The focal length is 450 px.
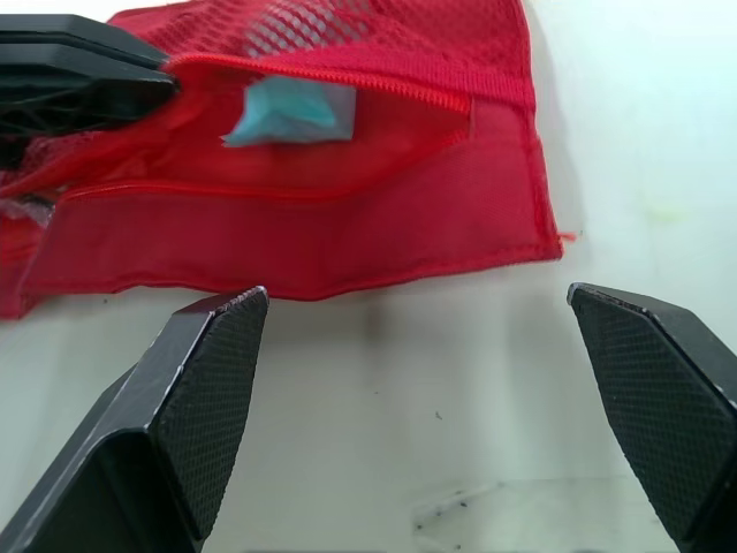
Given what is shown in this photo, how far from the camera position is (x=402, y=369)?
0.399 feet

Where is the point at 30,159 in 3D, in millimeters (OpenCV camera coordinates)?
(-131, -44, 171)

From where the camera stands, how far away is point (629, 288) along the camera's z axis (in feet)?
0.366

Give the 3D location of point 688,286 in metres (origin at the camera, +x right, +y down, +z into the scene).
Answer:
(0.077, 0.003, 0.108)

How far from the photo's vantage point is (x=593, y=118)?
0.135 meters

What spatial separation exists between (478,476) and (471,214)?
0.219 ft

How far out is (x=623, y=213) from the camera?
0.394 ft

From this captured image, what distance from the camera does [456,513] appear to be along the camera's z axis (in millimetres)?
105

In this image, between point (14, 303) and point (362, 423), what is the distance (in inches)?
6.46

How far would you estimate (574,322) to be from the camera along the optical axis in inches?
4.41

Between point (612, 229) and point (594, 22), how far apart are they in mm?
79

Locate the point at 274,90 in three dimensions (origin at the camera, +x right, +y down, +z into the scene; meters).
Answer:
(-0.030, -0.058, 0.142)

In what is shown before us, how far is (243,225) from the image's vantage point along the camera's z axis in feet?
0.463

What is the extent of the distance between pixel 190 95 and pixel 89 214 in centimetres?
5.5

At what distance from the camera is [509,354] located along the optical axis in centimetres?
11.4

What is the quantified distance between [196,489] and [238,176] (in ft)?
0.354

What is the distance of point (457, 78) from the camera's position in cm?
12.6

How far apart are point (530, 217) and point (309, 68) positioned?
75mm
